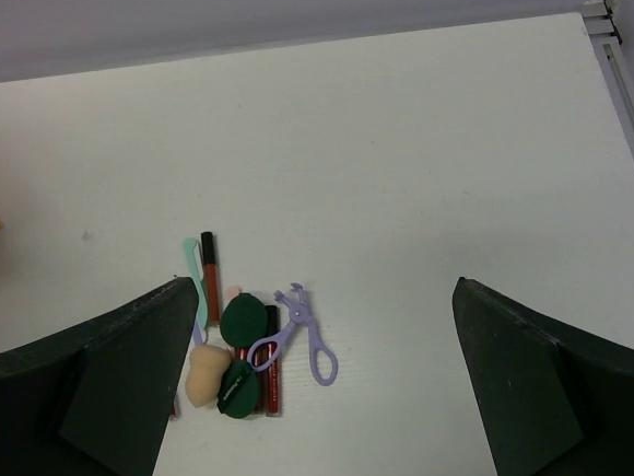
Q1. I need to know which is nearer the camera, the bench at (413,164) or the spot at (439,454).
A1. the spot at (439,454)

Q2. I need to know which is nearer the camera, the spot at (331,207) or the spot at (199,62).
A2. the spot at (331,207)

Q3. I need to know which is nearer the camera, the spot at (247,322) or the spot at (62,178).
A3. the spot at (247,322)

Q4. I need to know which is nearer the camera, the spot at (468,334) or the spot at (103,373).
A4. the spot at (103,373)

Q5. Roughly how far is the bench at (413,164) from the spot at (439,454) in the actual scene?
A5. 11.3 inches

